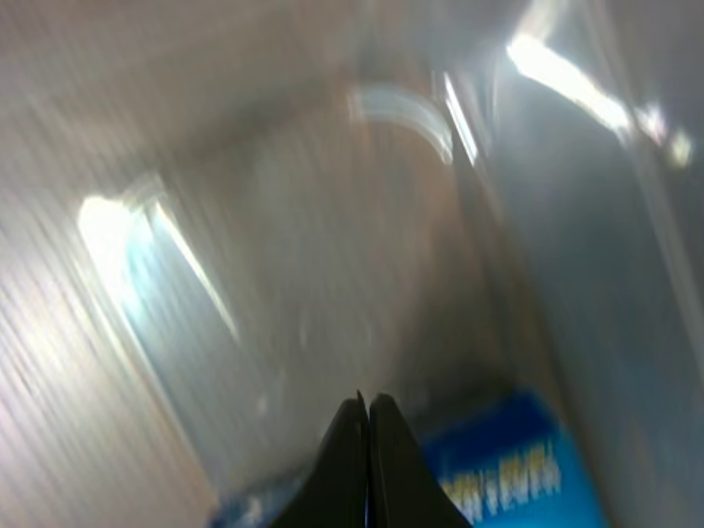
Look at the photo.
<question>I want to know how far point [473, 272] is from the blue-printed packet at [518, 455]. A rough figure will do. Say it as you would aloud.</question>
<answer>five centimetres</answer>
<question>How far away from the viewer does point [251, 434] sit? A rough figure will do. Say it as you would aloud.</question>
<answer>fourteen centimetres</answer>
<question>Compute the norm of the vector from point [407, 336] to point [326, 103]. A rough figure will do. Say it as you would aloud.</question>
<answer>seven centimetres</answer>
